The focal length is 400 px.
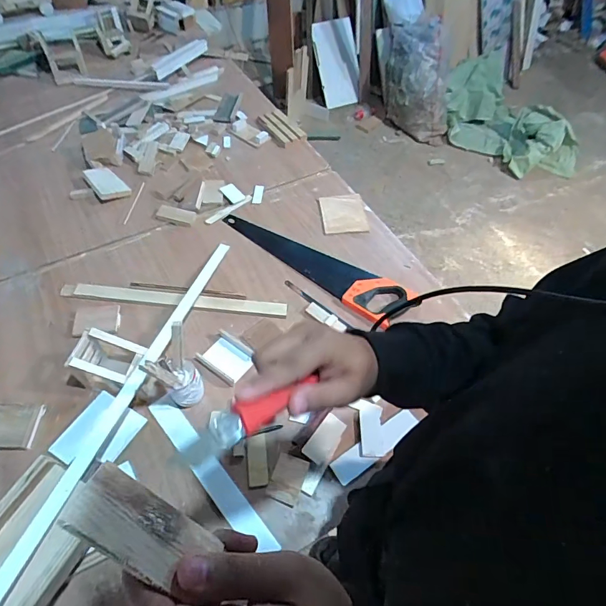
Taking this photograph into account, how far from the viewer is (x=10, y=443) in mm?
678

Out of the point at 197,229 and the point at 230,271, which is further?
the point at 197,229

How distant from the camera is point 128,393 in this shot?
2.245 ft

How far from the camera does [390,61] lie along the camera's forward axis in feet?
7.744

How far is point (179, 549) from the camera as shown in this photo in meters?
0.208

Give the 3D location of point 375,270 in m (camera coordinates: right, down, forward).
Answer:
(0.173, -0.078, 0.947)

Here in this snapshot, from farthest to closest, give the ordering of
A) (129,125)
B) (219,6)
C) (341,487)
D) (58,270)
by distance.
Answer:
(219,6) > (129,125) > (58,270) > (341,487)

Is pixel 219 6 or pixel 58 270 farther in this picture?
pixel 219 6

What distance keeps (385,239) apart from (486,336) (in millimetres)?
619

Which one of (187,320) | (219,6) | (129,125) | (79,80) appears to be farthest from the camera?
(219,6)

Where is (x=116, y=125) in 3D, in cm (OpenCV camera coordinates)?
(-57.4, -54.9, 121.6)

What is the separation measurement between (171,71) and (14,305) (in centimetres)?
99.3

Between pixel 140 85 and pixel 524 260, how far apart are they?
188.6cm

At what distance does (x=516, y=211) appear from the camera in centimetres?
223.7

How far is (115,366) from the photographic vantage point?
78.9 centimetres

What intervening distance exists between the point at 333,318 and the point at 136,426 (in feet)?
1.435

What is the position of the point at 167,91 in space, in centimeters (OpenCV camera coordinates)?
(-45.5, -71.0, 132.6)

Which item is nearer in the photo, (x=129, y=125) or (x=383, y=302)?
(x=383, y=302)

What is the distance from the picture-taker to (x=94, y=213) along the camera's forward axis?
1034 millimetres

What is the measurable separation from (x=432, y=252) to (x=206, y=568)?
194.3 cm

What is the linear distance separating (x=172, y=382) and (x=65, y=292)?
0.406 m

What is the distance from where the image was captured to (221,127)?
4.111ft

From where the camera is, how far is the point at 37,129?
4.044 ft
